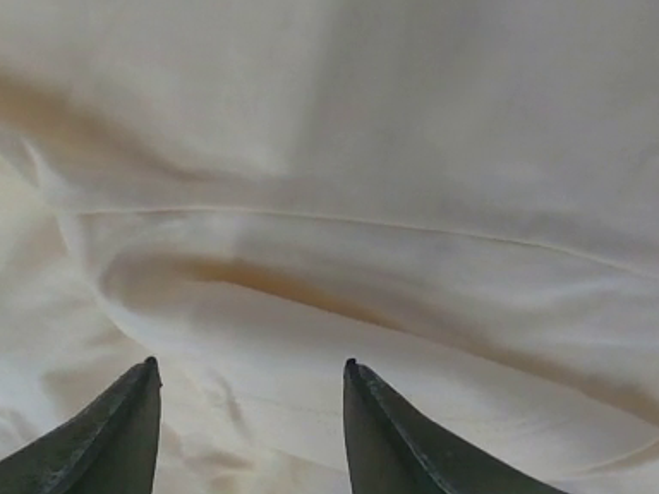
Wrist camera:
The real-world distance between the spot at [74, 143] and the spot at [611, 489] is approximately 185 mm.
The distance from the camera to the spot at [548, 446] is 192 mm.
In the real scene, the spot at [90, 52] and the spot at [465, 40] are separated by 87 mm, point to point.
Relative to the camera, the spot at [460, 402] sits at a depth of 187 mm.
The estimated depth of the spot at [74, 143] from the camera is 165 mm.
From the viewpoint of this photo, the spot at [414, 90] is 167 mm away.
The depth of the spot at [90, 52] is 155 mm.
